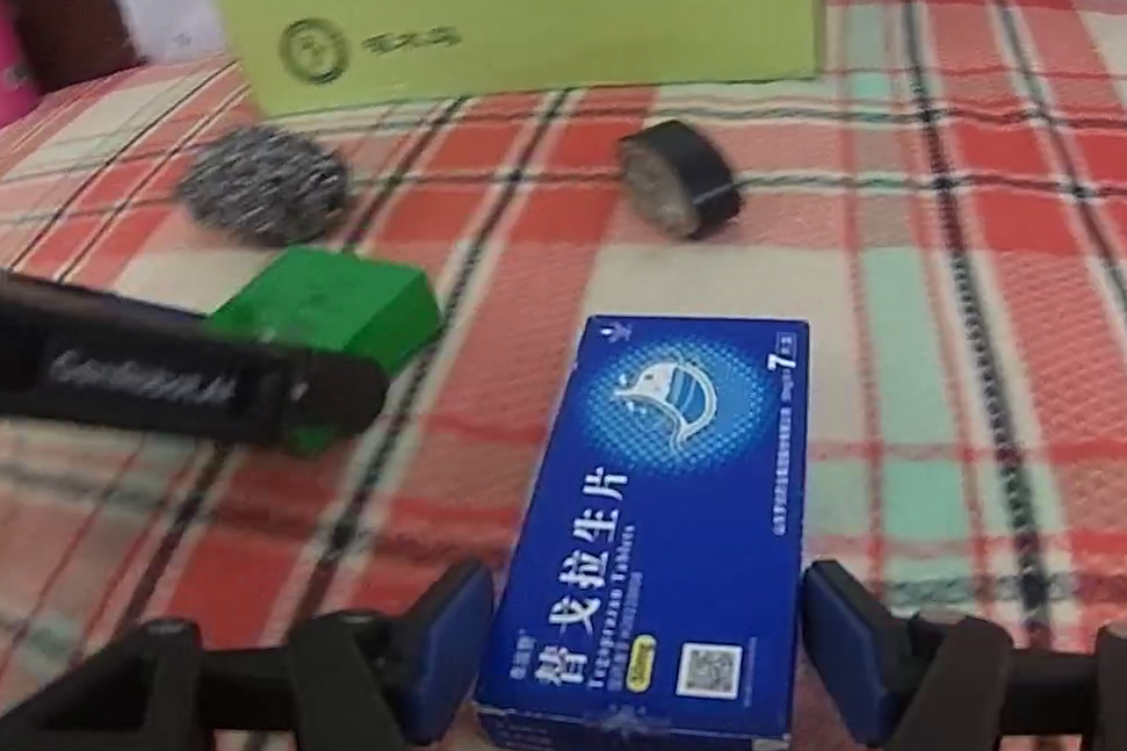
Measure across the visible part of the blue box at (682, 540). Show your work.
True size ≈ 4.6 cm
Edge pixels: (523, 526), (801, 551)
Size in the image = √((801 - 523)² + (551 - 526)²) = 279 px
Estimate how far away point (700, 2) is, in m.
0.33
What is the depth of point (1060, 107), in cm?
31.9
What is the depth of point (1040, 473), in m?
0.19
